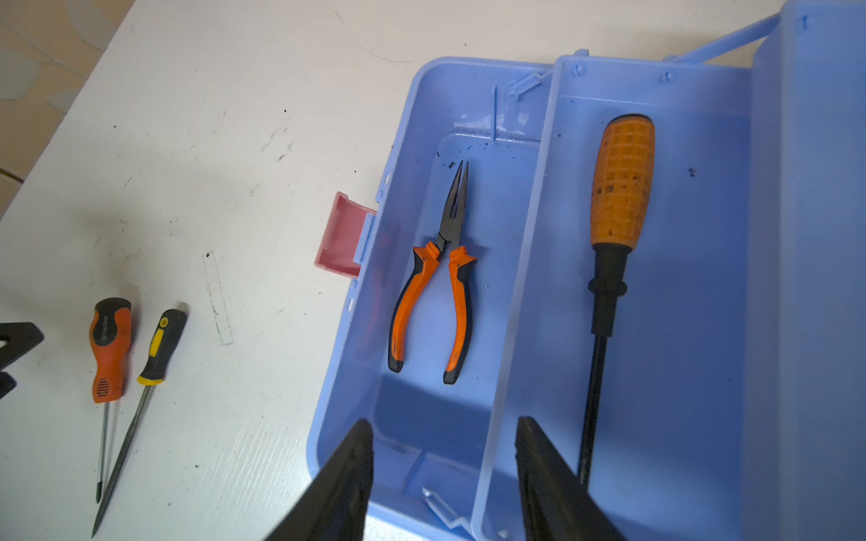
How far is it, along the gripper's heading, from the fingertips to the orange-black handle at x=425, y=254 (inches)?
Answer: 6.0 in
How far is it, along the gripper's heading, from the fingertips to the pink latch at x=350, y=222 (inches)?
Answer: 5.3 in
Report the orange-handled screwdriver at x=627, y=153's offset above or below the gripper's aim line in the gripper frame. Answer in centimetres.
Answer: up: 6.6 cm
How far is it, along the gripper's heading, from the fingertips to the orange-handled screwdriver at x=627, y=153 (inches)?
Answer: 3.8 in
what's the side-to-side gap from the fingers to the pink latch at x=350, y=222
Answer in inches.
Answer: left: 2.4 in
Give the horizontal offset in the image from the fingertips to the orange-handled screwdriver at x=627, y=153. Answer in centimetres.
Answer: right: 9.4 cm
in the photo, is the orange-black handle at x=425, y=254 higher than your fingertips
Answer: yes
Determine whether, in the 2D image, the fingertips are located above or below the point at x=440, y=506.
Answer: above
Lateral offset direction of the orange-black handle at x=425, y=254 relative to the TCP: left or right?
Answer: left
